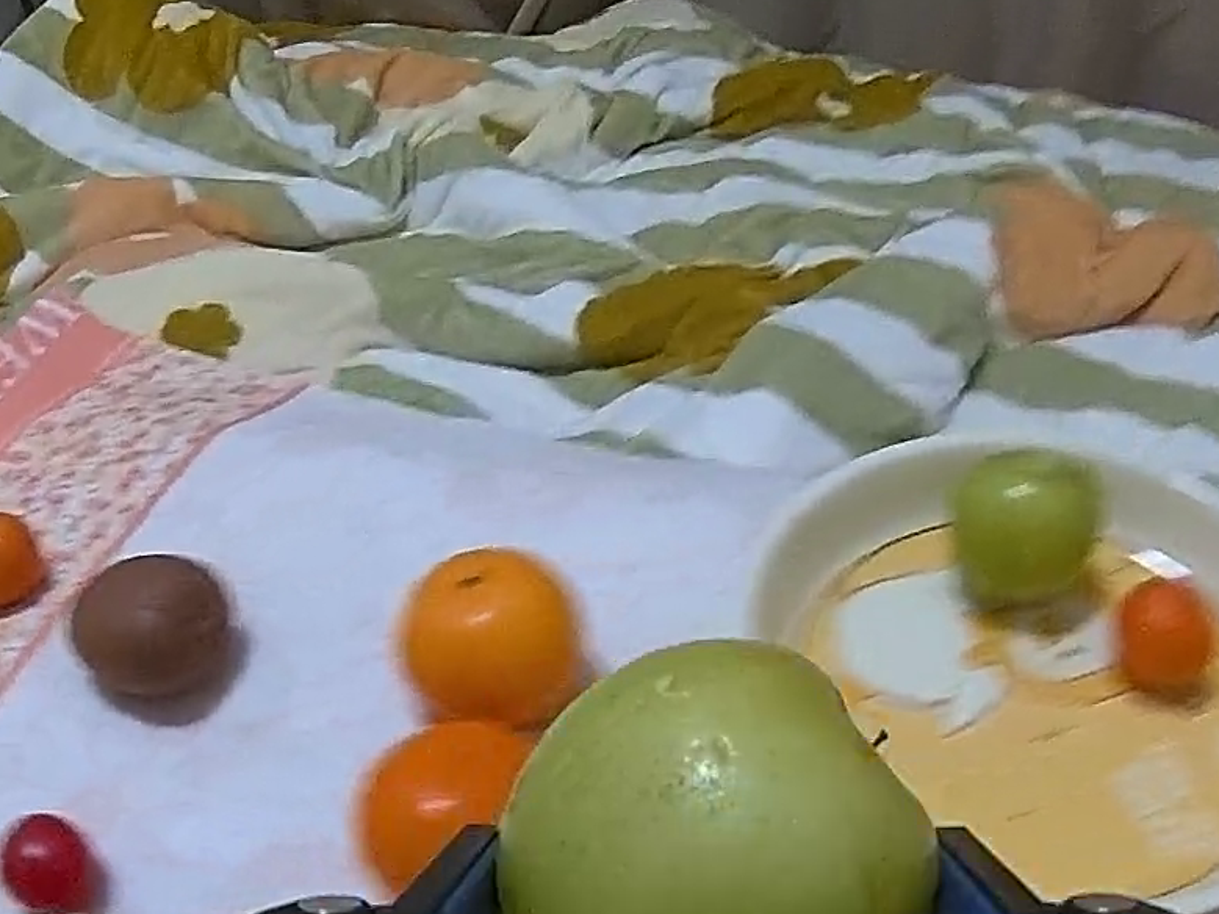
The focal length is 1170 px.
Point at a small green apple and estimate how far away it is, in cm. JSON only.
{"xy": [1022, 523], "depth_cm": 36.6}
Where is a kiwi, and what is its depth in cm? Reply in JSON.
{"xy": [154, 629], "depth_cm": 35.3}
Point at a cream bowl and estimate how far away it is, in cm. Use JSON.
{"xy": [819, 548], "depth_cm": 39.2}
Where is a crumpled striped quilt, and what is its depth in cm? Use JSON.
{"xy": [615, 235], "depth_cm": 94.8}
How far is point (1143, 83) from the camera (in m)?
1.312
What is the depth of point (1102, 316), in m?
0.875
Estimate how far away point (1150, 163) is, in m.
1.098
